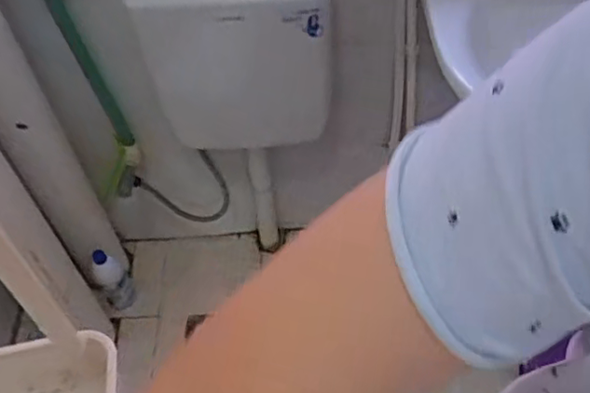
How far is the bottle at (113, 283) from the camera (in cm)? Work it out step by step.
Endpoints: (94, 250), (130, 306)
True size ≈ 15.9 cm
Size in the image = sqrt((130 - 94)^2 + (306 - 250)^2) = 67 px
Focal length ≈ 600 px
Distance from the camera = focal length * true size / size in the image = 600 * 15.9 / 67 = 142.4 cm
